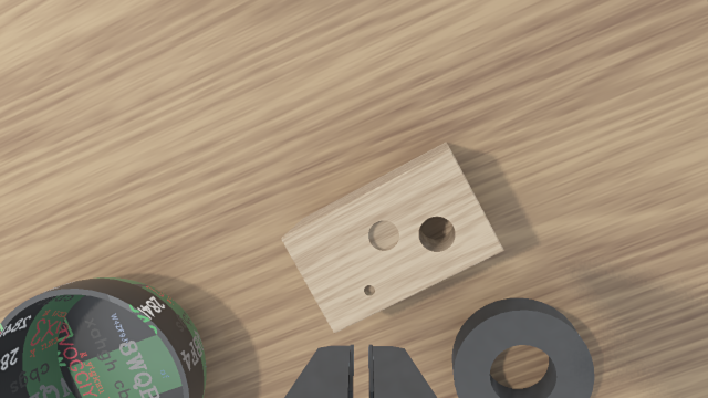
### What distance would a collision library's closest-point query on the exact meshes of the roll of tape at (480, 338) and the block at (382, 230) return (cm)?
~3.5 centimeters.

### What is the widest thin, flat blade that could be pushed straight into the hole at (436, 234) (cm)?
~1.6 centimeters.

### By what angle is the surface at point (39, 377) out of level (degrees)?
~72 deg.

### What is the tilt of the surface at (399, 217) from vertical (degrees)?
~90 deg.

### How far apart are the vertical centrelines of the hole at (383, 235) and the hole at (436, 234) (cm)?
~2.3 centimeters.

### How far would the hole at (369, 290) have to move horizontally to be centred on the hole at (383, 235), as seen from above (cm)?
~2.6 centimeters.

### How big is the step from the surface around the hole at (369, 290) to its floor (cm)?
~0.5 centimeters.

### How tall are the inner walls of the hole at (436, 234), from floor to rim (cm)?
~2.5 centimeters.

